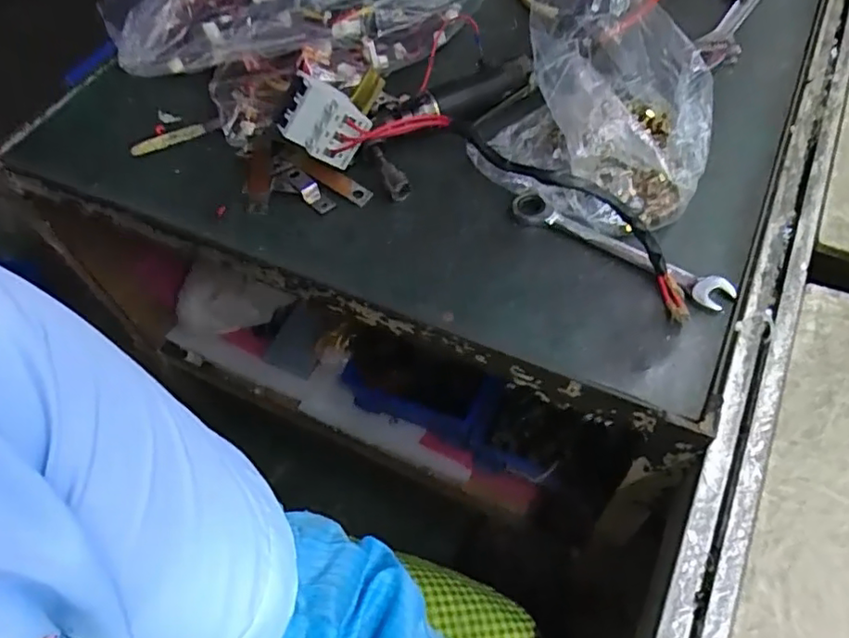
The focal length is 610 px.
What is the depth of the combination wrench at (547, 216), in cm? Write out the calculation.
Opposite edges: (512, 200), (732, 299)
Real size across the line of sight ≈ 21.0 cm
Size in pixels = √((732 - 512)² + (299 - 200)²) = 241 px
Distance = focal length × real size / size in pixels = 610 × 21.0 / 241 = 53.2 cm
